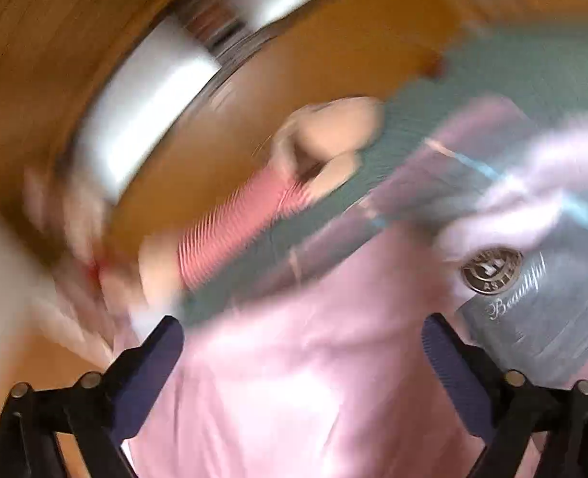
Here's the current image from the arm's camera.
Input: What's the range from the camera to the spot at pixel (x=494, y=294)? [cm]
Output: The estimated depth of the spot at pixel (x=494, y=294) from the camera is 25.0 centimetres.
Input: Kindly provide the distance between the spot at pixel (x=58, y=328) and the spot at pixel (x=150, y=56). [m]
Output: The vector from the spot at pixel (x=58, y=328) to the spot at pixel (x=150, y=56) has a length of 1.111 metres.
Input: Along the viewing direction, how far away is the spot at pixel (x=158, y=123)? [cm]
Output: The spot at pixel (x=158, y=123) appears at a camera distance of 108.6 centimetres.
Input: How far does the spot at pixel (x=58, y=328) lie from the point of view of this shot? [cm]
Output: Measured from the camera, the spot at pixel (x=58, y=328) is 76.6 centimetres away.
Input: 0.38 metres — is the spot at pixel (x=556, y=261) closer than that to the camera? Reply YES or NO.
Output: YES
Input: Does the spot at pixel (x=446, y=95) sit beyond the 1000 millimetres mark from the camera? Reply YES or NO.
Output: NO
